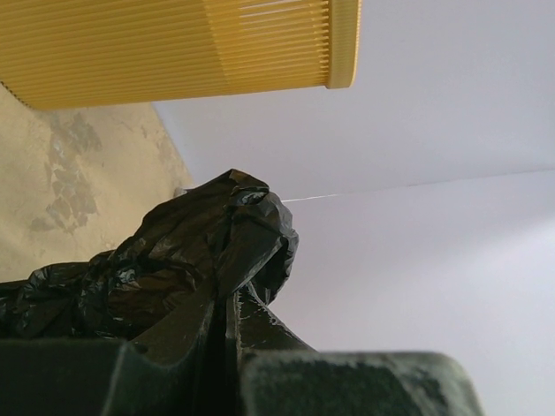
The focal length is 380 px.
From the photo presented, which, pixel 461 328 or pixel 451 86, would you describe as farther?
pixel 461 328

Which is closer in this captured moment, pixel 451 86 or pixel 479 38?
pixel 479 38

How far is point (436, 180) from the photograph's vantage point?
3.173ft

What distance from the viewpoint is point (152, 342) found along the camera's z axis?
78 millimetres

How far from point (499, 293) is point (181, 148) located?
2.441 feet

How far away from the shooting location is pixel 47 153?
0.37m

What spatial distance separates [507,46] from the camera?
0.63 m

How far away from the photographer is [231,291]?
12.1 centimetres

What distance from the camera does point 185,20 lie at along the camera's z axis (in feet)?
0.87

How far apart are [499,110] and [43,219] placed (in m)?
0.80

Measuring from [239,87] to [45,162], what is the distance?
209 mm

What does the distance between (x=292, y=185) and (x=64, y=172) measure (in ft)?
2.05

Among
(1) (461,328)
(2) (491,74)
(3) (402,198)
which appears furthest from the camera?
(3) (402,198)

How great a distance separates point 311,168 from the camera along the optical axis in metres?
0.90

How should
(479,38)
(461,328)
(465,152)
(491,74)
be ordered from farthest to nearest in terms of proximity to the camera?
(465,152) > (461,328) > (491,74) > (479,38)

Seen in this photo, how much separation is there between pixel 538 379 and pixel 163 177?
2.615 feet

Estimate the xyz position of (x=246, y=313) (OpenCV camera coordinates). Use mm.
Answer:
(-8, 28, 99)

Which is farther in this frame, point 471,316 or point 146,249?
point 471,316

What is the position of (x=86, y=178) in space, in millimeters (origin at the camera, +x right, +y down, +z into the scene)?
(-225, -34, 428)

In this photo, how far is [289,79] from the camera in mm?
322

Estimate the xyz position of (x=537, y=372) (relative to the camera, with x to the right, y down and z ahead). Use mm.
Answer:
(491, 312, 750)

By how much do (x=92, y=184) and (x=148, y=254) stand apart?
319mm

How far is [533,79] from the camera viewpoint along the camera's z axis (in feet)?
2.29
